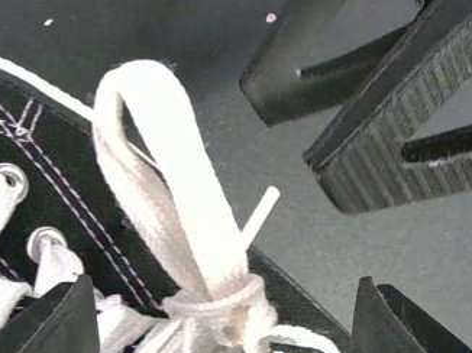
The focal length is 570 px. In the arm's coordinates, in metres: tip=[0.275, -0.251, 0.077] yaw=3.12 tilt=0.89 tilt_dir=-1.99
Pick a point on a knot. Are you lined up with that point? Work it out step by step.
Knot: at (228, 310)
Spot straight below the gripper: (192, 315)
Offset right in the image ~ 0.005 m
Offset up in the image ~ 0.000 m
Image right, in the arm's axes = (cos(yaw), sin(yaw)) = (cos(3.12), sin(3.12)) = (-1.000, 0.022)
Image up, in the arm's axes = (-sin(yaw), cos(yaw)) = (-0.022, -1.000)
Move = offset right * image right + offset up * image up = 0.005 * (-1.000, 0.022) + 0.000 * (-0.022, -1.000) = (-0.005, 0.000) m
New position = tip + move = (0.275, -0.251) + (-0.005, 0.000) = (0.270, -0.251) m
Distance to move = sqrt((-0.005)**2 + 0.000**2) = 0.005 m
Lined up (within 0.02 m)? 0.005 < 0.02, so yes
